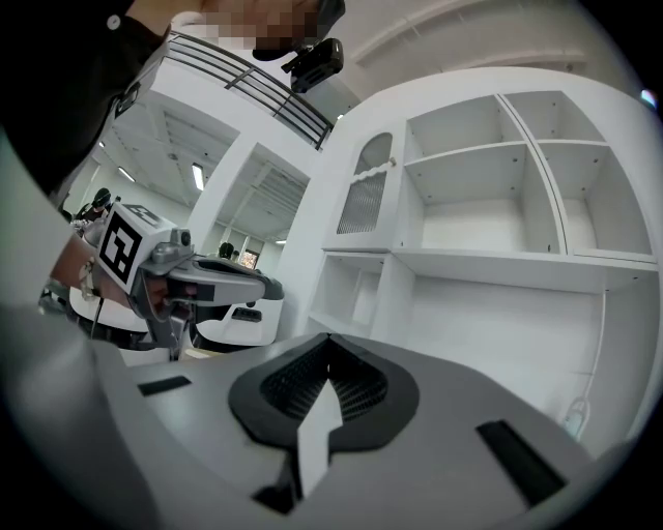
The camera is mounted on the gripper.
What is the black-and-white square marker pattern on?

A white box-shaped part of the hand-held device

the point at (253, 177) further than 300 cm from cam

no

In three-dimensional space, how far apart are the point at (253, 177) and the point at (243, 229) (cm)? Number only.

388.3

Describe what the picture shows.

A fisheye view over a grey gripper with black jaws shows a person holding another device with a black-and-white marker, beside white shelves and a cabinet, with a railing above.

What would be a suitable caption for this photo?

A gripper's-eye view of an empty white shelving unit in a bright room.

Could you tell me how far apart the point at (427, 227) and the point near (368, 200) really are (cm)? Number only.

28.1

